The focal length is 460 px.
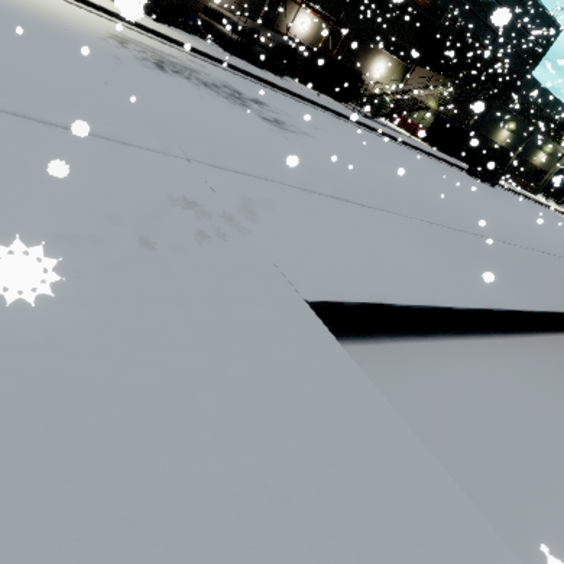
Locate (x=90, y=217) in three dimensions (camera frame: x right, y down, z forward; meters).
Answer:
(-1.40, -0.48, 3.23)

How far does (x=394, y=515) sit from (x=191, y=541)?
1.12 meters

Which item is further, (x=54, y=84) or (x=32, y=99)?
(x=54, y=84)

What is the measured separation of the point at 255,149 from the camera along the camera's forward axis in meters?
8.50

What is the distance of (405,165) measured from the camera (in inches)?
718

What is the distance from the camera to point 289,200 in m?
5.97

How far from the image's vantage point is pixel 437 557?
8.10 ft

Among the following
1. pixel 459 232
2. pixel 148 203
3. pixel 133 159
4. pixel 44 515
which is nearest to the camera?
pixel 44 515

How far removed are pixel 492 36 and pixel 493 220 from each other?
3366 centimetres

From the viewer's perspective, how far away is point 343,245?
5534mm

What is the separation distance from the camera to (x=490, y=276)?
6.09m

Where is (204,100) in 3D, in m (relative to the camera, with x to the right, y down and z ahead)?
(-1.79, -4.21, 10.07)

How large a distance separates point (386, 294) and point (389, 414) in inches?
75.2

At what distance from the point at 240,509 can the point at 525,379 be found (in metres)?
5.31

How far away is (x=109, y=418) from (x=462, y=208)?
49.8ft

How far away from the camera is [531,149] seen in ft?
136

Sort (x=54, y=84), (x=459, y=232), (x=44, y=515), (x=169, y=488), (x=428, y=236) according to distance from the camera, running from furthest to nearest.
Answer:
1. (x=459, y=232)
2. (x=428, y=236)
3. (x=54, y=84)
4. (x=169, y=488)
5. (x=44, y=515)

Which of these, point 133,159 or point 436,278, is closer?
point 133,159

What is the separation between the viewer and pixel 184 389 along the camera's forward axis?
2.41m

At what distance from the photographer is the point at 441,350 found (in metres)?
5.71

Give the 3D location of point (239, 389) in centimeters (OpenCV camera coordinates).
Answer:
(-25, 57, 264)

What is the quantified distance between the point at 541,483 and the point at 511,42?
49883 mm

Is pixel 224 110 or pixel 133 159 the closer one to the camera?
pixel 133 159
